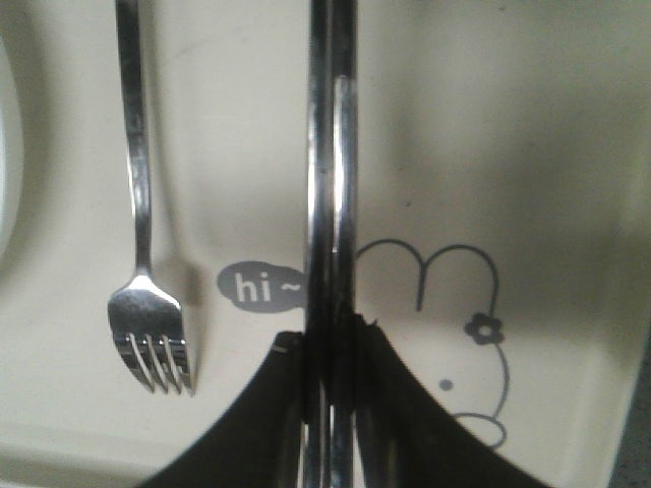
nearer the camera, the point at (x=337, y=138) or the point at (x=385, y=471):
the point at (x=385, y=471)
depth reading for the point at (x=164, y=189):
15.9 cm
farther from lens, the point at (x=524, y=43) or the point at (x=270, y=350):
the point at (x=524, y=43)
the point at (x=95, y=211) distance from lens:
16.3 cm
measured depth of the point at (x=341, y=148):
11.0 cm
